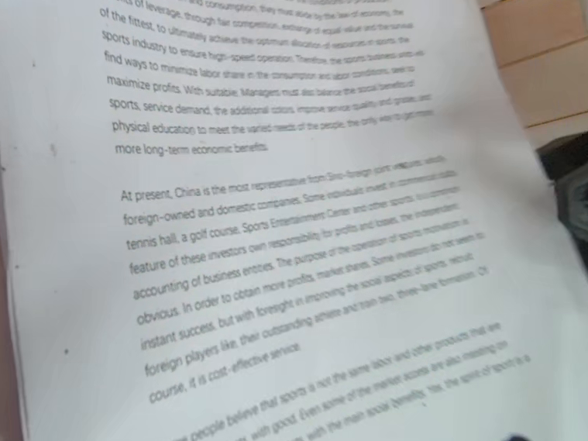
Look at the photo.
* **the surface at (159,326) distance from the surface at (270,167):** 6.8 cm.
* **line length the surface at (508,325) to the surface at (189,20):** 17.0 cm.
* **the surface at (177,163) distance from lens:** 15.9 cm.
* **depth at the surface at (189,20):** 17.1 cm.
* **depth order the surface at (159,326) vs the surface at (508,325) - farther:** The surface at (508,325).
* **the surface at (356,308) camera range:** 19.3 cm.
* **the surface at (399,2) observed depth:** 25.1 cm.
